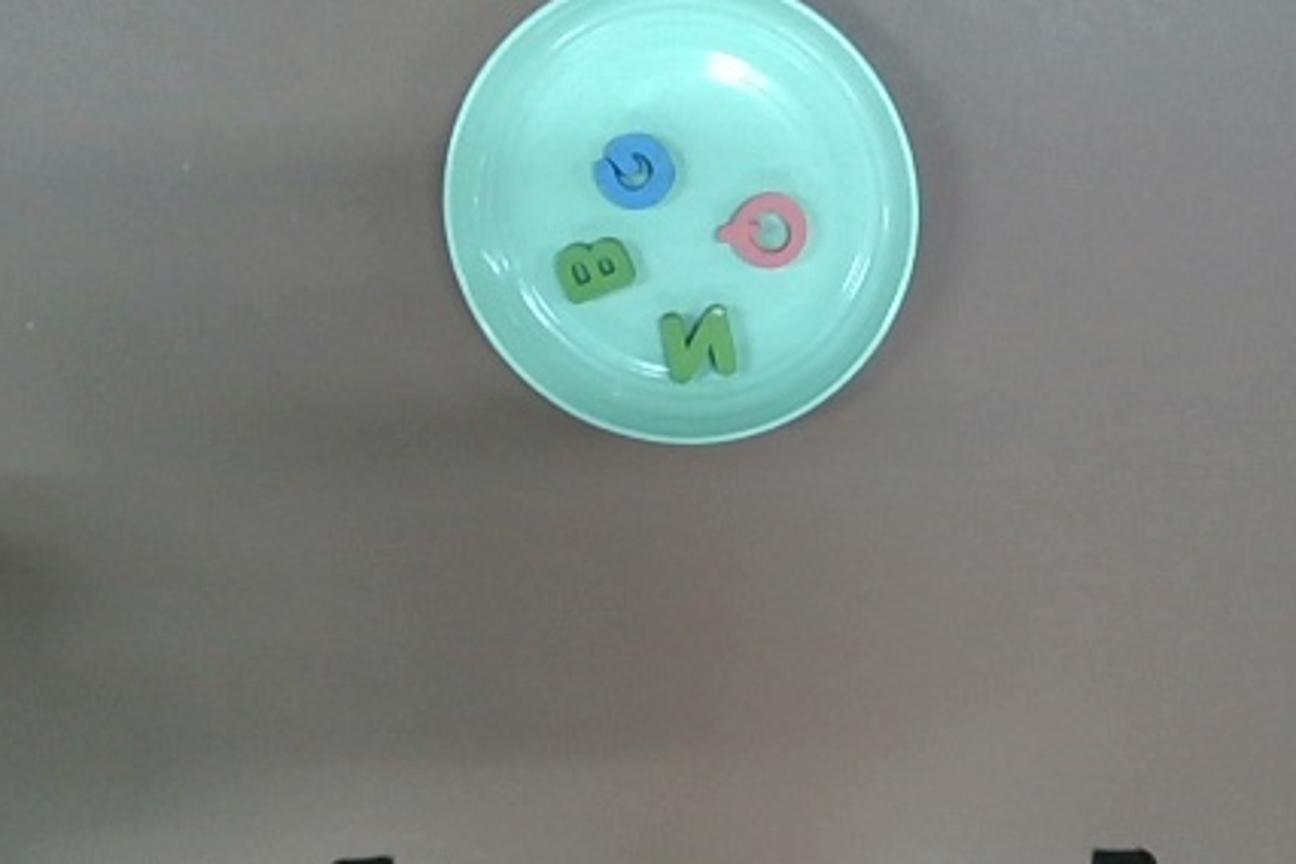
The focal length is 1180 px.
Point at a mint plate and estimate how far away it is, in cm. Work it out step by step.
Location: (527, 333)
Endpoints: (442, 205), (920, 205)
Apparent span = 920 - 442 = 478 px
Actual span ≈ 19.8 cm
Depth = focal length * actual span / apparent span = 1180 * 19.8 / 478 = 48.9 cm
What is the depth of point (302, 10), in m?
0.486
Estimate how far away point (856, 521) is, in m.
0.563
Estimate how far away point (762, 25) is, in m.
0.481
